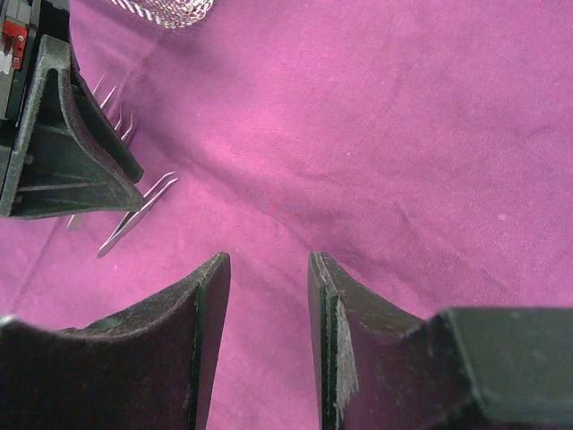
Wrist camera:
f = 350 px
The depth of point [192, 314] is 8.8 cm.
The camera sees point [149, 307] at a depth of 8.4 cm.
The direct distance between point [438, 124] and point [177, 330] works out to 19.7 cm.
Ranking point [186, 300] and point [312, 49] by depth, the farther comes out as point [312, 49].
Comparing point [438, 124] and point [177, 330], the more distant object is point [438, 124].
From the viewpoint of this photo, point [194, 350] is 9.1 cm away.
